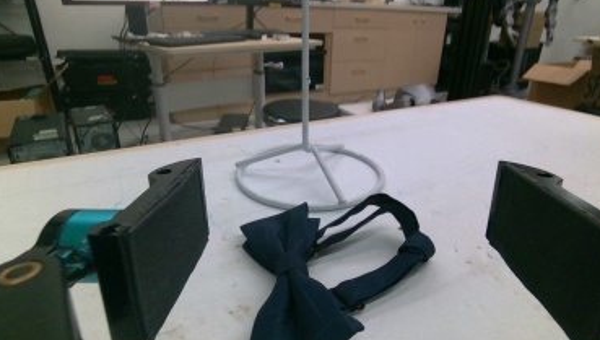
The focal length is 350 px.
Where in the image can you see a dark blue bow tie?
[309,277]

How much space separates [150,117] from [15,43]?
88.9cm

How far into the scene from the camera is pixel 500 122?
0.506 metres

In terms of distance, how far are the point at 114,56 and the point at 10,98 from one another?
0.639 meters

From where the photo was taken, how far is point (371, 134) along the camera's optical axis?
17.56 inches

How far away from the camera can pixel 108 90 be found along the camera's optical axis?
2.487 meters

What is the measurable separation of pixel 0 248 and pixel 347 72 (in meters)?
2.972

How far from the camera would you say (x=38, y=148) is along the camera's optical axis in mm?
1228

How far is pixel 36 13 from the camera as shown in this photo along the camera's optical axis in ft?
7.407

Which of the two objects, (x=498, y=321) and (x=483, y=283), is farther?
(x=483, y=283)

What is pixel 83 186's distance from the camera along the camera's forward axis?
0.310m

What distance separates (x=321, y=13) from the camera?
267.3 centimetres

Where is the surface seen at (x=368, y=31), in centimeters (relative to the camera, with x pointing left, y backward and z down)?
(-58.0, -294.1, -117.3)

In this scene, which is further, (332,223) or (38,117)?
(38,117)

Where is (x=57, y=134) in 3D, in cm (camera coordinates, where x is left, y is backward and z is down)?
(86.1, -127.6, -12.8)

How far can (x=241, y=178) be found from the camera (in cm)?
32.1

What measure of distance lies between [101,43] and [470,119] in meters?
2.916

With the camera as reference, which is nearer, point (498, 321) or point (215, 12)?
point (498, 321)
